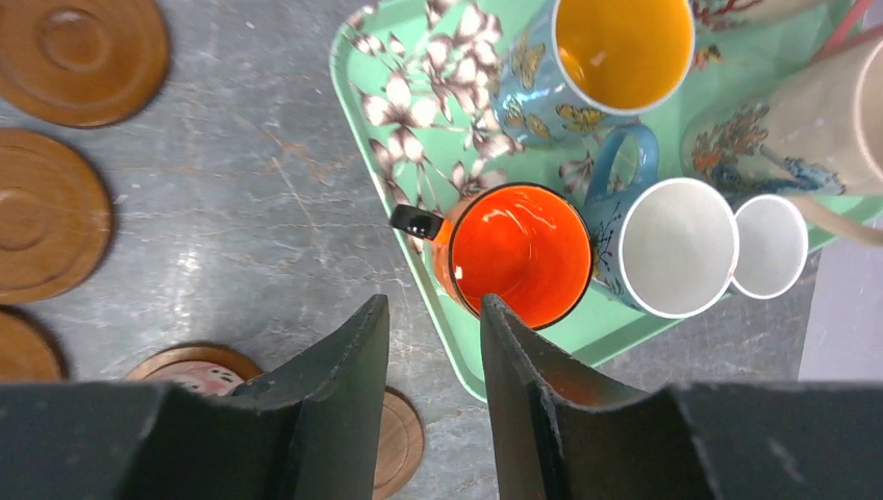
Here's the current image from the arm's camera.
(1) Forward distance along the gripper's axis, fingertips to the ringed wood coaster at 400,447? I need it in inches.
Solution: 0.7 in
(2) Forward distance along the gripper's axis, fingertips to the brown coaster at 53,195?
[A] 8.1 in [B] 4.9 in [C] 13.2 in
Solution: B
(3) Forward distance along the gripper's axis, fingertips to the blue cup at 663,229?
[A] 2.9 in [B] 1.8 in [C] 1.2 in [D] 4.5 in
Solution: D
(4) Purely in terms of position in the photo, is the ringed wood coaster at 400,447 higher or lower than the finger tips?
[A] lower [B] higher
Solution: A
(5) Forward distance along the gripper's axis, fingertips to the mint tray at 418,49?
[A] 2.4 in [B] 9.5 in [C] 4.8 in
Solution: B
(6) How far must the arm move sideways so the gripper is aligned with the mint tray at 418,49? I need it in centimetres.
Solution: 1.5 cm to the left
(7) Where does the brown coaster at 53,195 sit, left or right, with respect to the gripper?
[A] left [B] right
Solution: A
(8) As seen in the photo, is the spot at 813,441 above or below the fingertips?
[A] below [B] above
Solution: A
